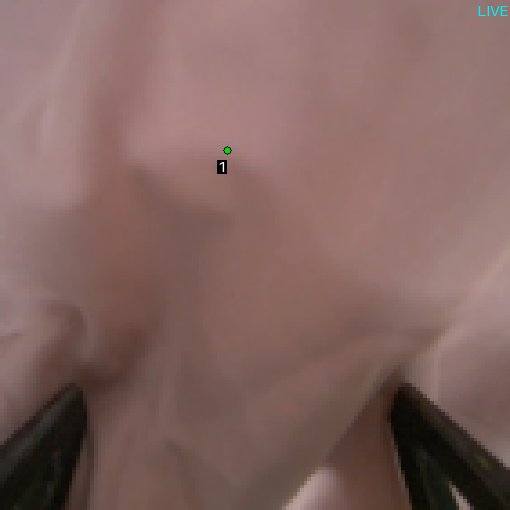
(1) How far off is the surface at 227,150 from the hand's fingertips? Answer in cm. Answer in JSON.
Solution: {"result_cm": 7.1}
